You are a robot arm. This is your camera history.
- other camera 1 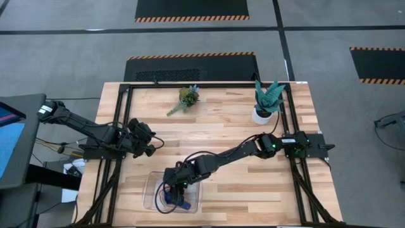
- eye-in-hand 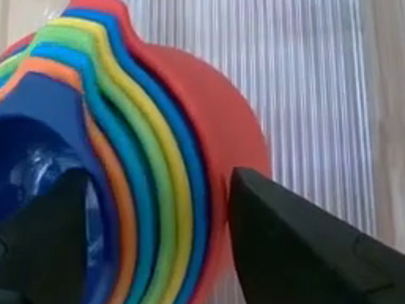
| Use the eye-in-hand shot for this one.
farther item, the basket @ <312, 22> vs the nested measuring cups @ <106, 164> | basket |
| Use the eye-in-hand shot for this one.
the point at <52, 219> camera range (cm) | 7.7 |
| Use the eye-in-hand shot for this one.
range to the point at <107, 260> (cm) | 10.5 |
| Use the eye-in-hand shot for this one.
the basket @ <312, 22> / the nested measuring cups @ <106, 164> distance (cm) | 11.5 |
